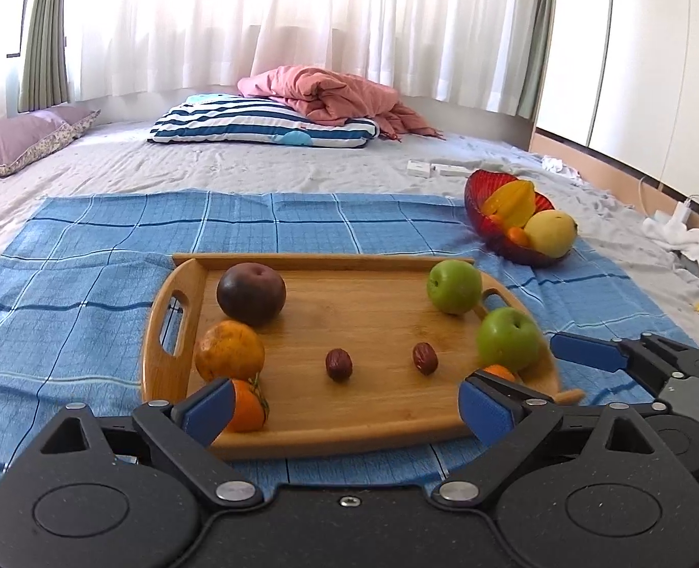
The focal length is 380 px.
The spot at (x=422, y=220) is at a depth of 64 centimeters.
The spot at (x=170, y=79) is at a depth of 133 centimeters.
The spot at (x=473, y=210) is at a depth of 59 centimeters.
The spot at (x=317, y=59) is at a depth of 145 centimeters.
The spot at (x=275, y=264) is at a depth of 44 centimeters.
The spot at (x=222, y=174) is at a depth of 78 centimeters.
